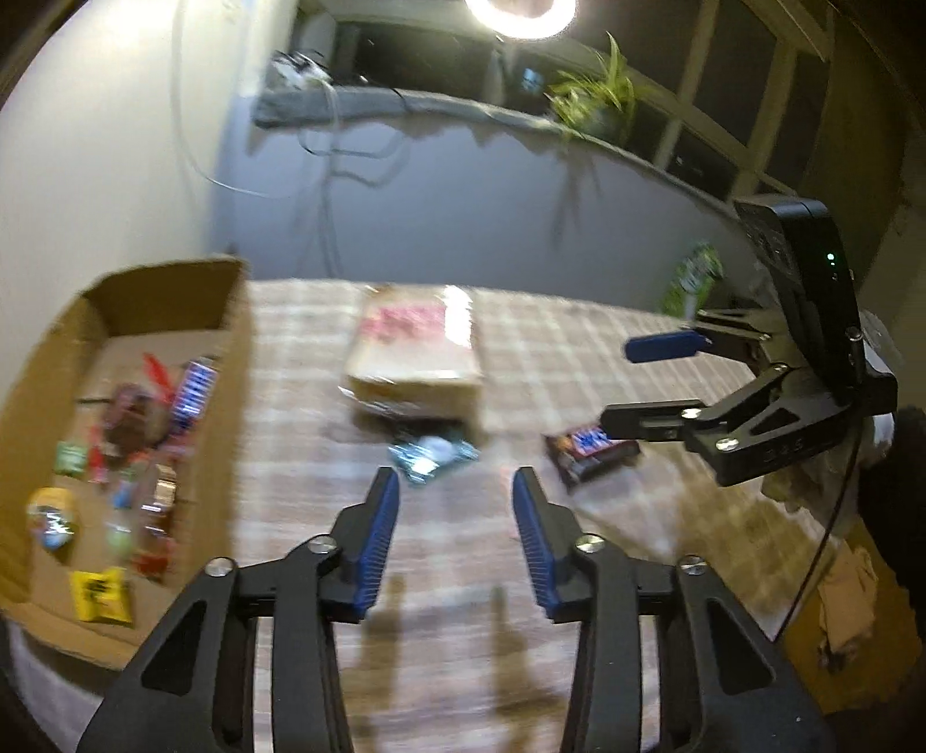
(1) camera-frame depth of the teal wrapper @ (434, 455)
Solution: 8.1 in.
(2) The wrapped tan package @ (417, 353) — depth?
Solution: 8.4 in.
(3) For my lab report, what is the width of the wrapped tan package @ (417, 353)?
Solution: 3.3 in.
